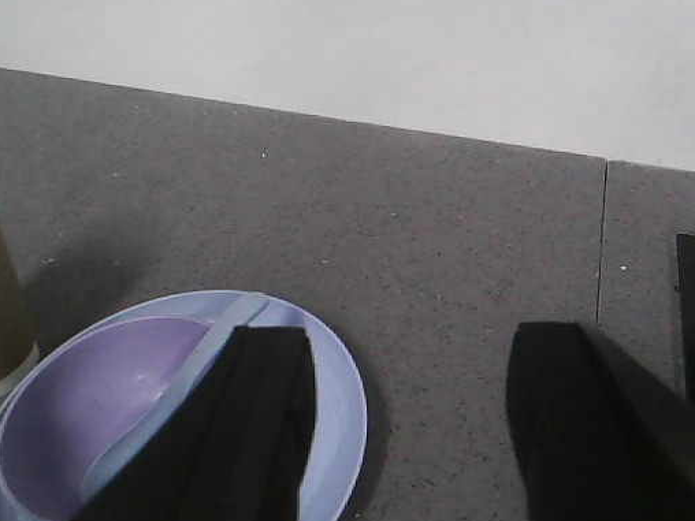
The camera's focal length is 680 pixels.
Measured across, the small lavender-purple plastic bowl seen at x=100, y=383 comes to 69mm.
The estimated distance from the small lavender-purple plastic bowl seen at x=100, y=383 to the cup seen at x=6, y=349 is 72mm.
